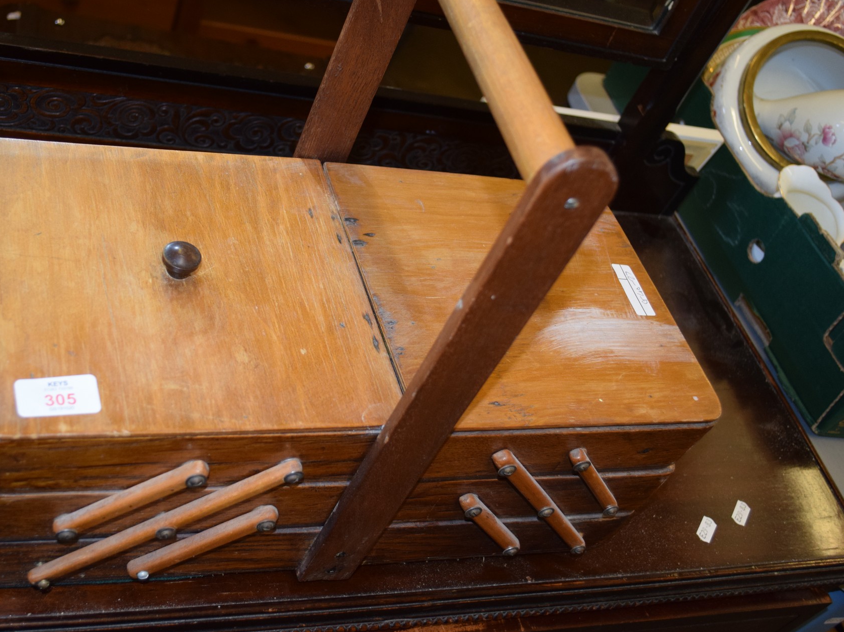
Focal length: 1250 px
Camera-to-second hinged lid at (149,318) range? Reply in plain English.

It's roughly 710 mm from the lens.

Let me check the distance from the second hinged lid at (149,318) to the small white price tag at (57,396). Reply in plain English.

It comes to 75 mm.

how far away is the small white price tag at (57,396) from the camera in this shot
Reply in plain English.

About 662 mm.

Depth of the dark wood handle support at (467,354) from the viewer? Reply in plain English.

It's about 653 mm away.

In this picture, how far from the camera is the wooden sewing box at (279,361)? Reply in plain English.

I'd say 720 mm.

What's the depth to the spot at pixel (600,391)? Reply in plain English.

I'd say 785 mm.

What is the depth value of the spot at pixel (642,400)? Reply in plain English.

It's 792 mm away.

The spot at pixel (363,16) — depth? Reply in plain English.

Maybe 793 mm.

